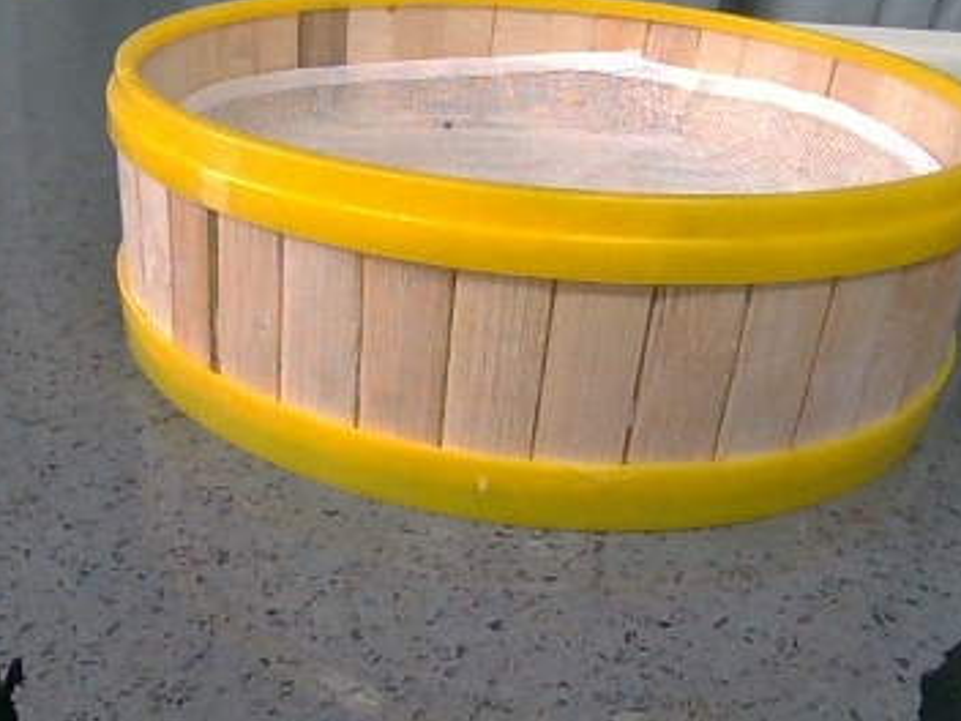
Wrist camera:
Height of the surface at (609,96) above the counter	0.039 metres
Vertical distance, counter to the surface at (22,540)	0.000 metres
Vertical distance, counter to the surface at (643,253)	0.059 metres
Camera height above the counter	0.125 metres
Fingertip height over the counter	0.053 metres
